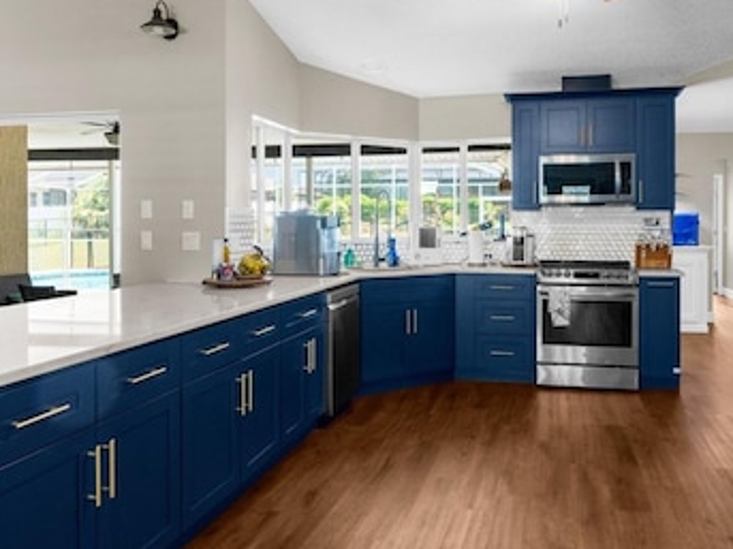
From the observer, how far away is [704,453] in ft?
10.7

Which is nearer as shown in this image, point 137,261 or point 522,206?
point 137,261

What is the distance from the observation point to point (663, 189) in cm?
483

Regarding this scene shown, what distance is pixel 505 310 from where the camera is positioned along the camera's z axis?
15.7 ft

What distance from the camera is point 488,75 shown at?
5.33 m

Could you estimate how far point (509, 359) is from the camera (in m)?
4.81

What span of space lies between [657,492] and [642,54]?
3544 mm

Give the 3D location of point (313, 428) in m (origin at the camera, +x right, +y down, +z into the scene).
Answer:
(-0.30, 0.91, 3.84)

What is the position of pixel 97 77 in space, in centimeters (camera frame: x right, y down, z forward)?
(-169, -126, 411)

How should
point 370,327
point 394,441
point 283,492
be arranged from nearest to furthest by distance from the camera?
point 283,492, point 394,441, point 370,327

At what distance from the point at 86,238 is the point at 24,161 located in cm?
70

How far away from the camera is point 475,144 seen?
5.89 meters

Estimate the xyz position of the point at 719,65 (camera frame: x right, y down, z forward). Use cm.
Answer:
(316, -187, 516)

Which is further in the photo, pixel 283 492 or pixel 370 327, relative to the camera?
pixel 370 327

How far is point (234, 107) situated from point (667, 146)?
3366 mm

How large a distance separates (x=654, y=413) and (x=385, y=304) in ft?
6.53

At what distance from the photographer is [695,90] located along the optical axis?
5815 millimetres

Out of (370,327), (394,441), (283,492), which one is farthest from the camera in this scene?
(370,327)

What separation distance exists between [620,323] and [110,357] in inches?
143

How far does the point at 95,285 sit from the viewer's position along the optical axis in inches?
186

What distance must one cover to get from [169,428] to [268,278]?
160cm

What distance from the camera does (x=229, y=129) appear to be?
3.94m

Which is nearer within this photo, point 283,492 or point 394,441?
point 283,492
